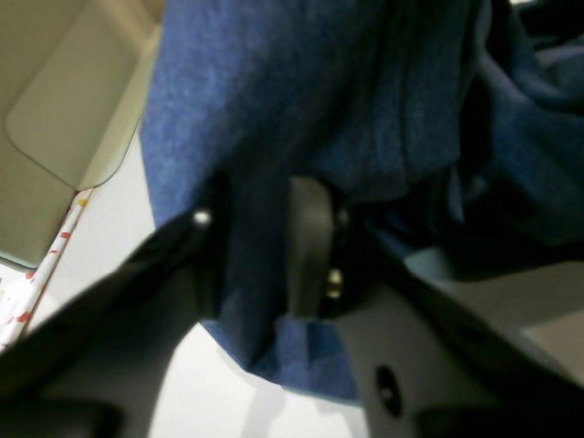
- How far is the spot at pixel (25, 296) from the spot at pixel (131, 77)?
[A] 511 mm
[B] 320 mm
- B
- Are the camera and the spot at pixel (25, 296) more than 710 mm apart?
[A] Yes
[B] No
- B
- Of the spot at pixel (190, 351) and the spot at pixel (111, 196), which one is farther from the camera?
[A] the spot at pixel (111, 196)
[B] the spot at pixel (190, 351)
- A
- I want to know how far the spot at pixel (90, 107) is from the camera.
[A] 210 mm
[B] 758 mm
[C] 399 mm
[D] 111 mm
- C
- distance camera the spot at pixel (29, 42)
[A] 238 mm
[B] 340 mm
[C] 486 mm
[D] 694 mm
- B
- 900 mm — is the spot at pixel (131, 77) closer than that to the camera?
[A] Yes
[B] No
- A
- Tell me the distance from the camera to the spot at pixel (90, 235).
[A] 333 mm
[B] 184 mm
- A
